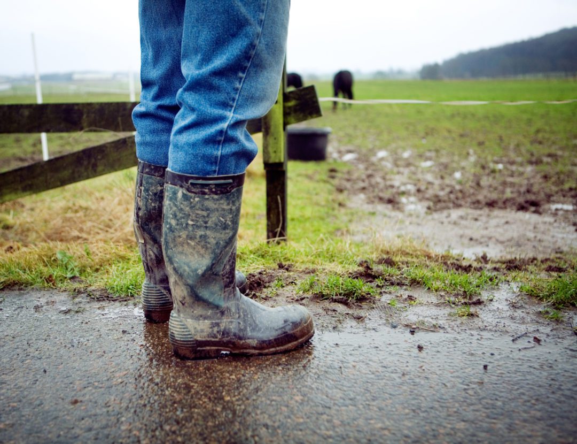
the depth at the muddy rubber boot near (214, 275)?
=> The muddy rubber boot near (214, 275) sits about 4.3 feet away.
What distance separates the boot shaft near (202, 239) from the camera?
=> It's roughly 4.3 feet from the lens.
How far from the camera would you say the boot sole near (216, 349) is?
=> Roughly 4.4 feet from the viewpoint.
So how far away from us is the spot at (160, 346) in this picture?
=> 4.7 feet.
